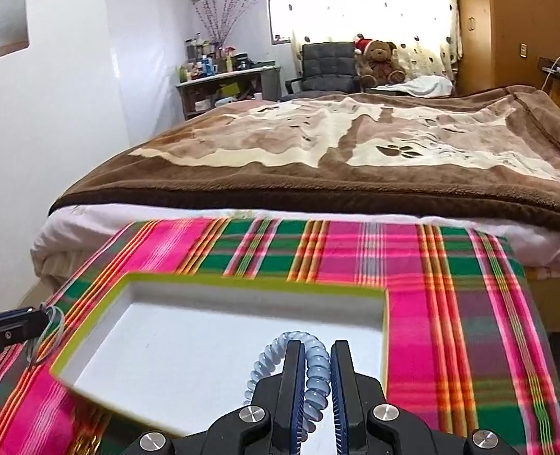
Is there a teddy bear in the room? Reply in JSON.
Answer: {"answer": "yes"}
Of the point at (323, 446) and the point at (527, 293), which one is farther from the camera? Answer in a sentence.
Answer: I think the point at (527, 293).
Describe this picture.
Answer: A robot gripper with a coiled band is over a shallow white tray on a bright plaid cloth, with a blanket-covered bed, a dark chair and a teddy bear behind.
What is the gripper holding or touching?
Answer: A pale blue, coiled band
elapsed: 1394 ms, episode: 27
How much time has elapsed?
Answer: 1394 ms
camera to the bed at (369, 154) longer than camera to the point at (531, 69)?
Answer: No
